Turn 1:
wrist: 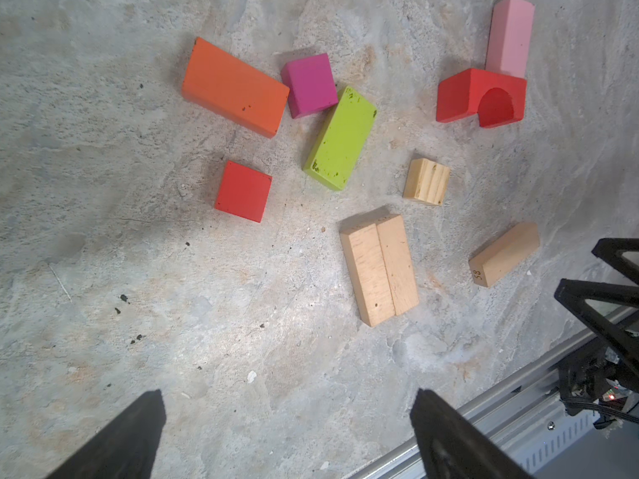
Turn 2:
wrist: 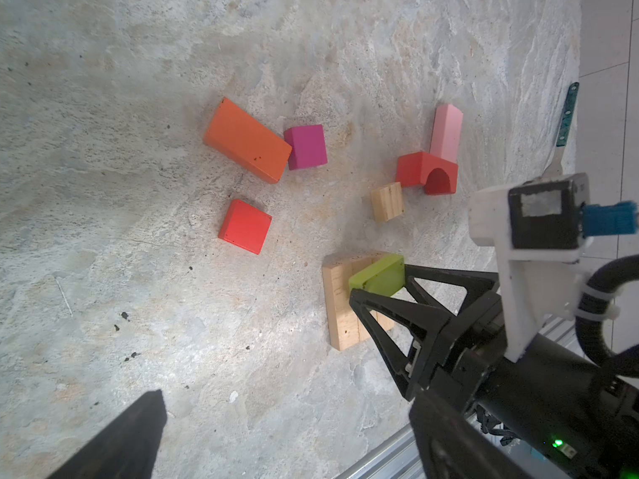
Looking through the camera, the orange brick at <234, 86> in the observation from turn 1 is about 16.8 cm away.
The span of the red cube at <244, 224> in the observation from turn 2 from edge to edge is 3.3 cm.
